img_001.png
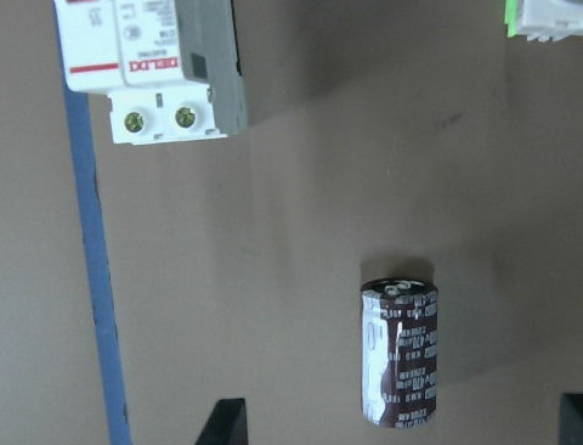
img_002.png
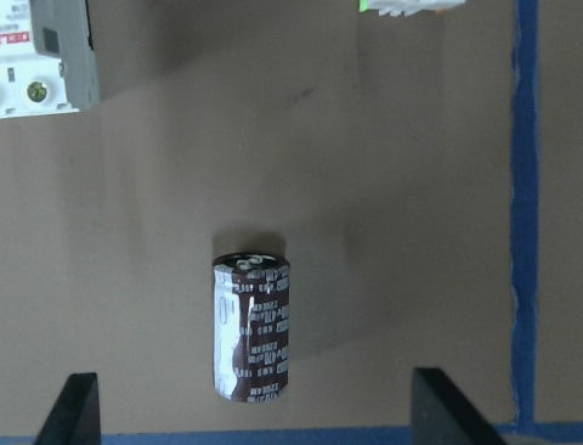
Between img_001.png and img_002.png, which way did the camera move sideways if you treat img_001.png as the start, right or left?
Right
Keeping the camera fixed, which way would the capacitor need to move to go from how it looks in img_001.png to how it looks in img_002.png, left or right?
Left
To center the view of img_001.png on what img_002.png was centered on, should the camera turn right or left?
Right
